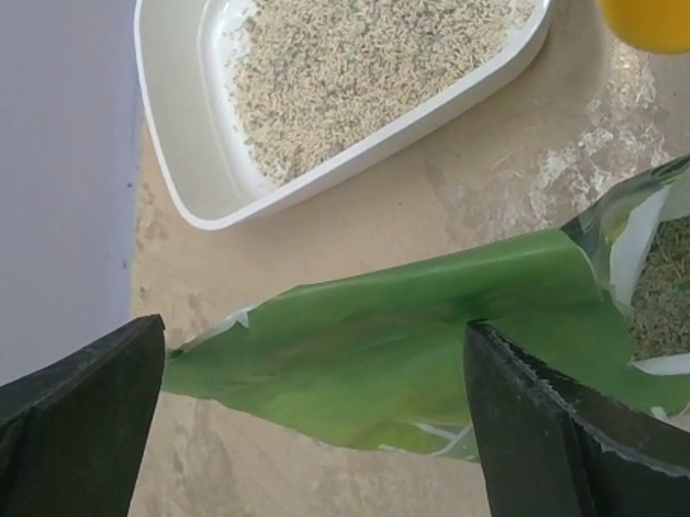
Input: If you measured straight from the point at x=149, y=186 to the point at x=453, y=18 with a ruler, what would you get, in centimetres? Round it.
Output: roughly 38 centimetres
Input: Give the depth of the point at x=527, y=413 relative to the camera. Answer in centimetres. Round it.
Output: roughly 10 centimetres
Input: Depth to the point at x=232, y=12, please. Answer in centimetres. Round it.
Output: roughly 57 centimetres
Input: Is the point at x=453, y=18 or the point at x=74, y=138 the nearer one?
Output: the point at x=453, y=18
Input: quick check: the point at x=478, y=322 or the point at x=194, y=493 closer to cam?
Output: the point at x=478, y=322
Input: Estimate the distance from the camera to the point at x=149, y=186. Answer in centimetres. Round it.
Output: roughly 65 centimetres
Input: The point at x=478, y=322 to the point at x=74, y=138, how far, in centimetres? Round it.
Output: roughly 61 centimetres
